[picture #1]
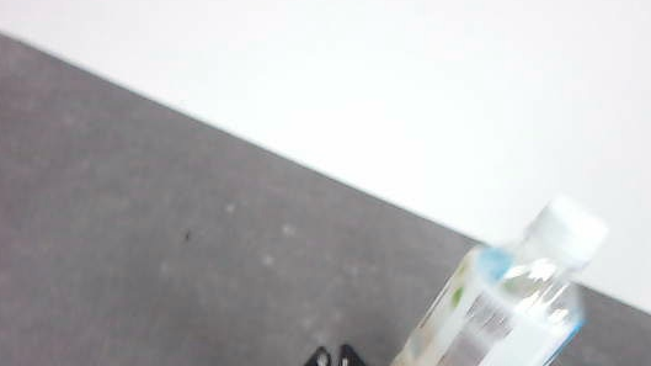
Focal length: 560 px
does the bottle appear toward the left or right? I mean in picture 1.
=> right
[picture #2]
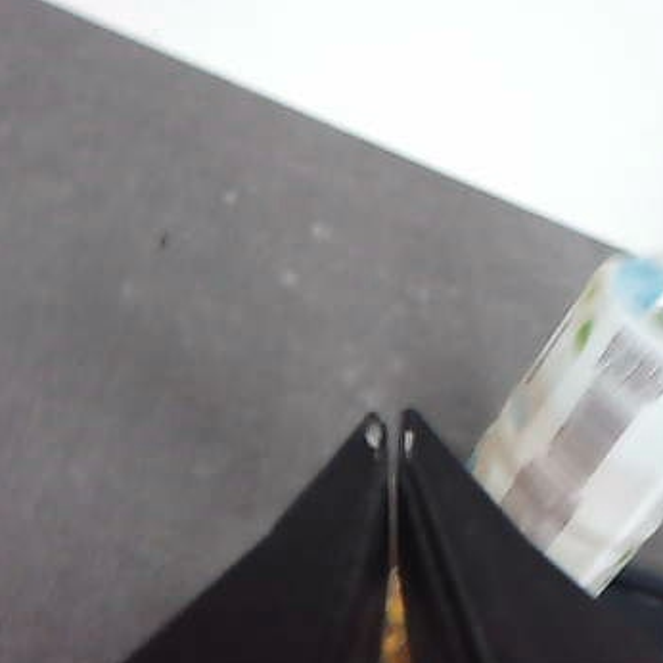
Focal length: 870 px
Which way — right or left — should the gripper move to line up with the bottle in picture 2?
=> right
